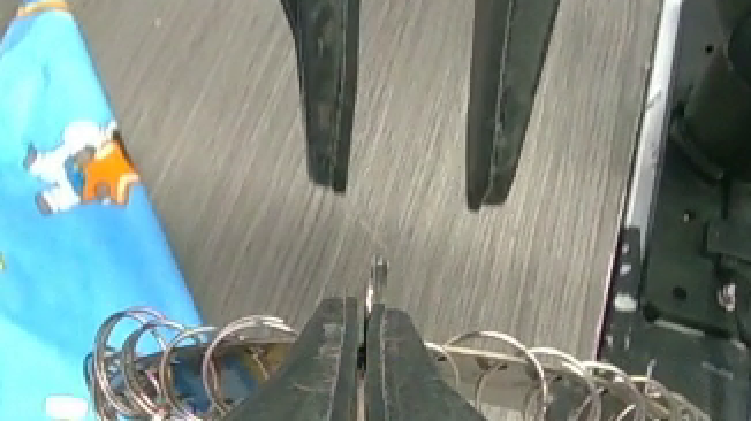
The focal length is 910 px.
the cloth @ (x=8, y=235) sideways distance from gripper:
Left by 14.2cm
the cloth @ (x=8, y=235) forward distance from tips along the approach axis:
14.1cm
